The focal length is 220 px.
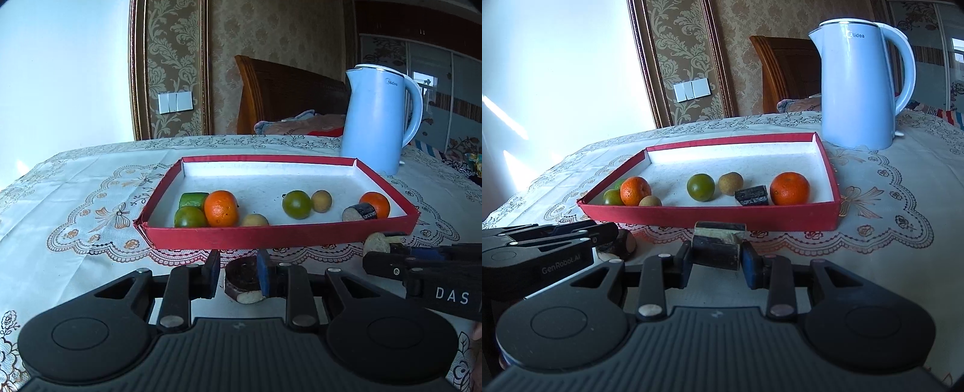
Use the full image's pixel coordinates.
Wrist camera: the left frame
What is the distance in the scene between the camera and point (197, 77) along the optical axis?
0.960 meters

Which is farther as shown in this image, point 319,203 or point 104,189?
point 104,189

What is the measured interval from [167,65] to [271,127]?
627mm

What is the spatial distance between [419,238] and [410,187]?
0.624ft

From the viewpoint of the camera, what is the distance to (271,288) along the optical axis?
0.098 meters

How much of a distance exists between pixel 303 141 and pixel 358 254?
0.469 m

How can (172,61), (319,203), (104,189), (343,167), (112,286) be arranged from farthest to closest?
(172,61) > (343,167) > (104,189) > (319,203) > (112,286)

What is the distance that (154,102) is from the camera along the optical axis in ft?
2.808

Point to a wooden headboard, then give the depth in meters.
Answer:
(286,90), 1.398 meters

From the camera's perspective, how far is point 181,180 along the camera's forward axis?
0.352 meters

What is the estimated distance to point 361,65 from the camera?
0.359m

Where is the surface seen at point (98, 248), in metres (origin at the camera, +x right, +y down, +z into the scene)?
(-0.154, 0.053, 0.210)

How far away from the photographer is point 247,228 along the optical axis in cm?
19.8

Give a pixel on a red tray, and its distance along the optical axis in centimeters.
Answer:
(271, 237), 20.7 centimeters

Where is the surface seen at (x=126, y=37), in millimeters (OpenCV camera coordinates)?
(-452, -662, 655)

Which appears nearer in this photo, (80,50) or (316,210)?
(316,210)

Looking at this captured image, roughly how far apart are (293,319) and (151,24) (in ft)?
3.521

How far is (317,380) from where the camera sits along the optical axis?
1.44 inches

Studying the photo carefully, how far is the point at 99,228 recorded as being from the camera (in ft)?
0.791

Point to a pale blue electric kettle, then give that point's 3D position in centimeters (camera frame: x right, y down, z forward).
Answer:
[377, 120], at (28.3, -16.2, 37.8)
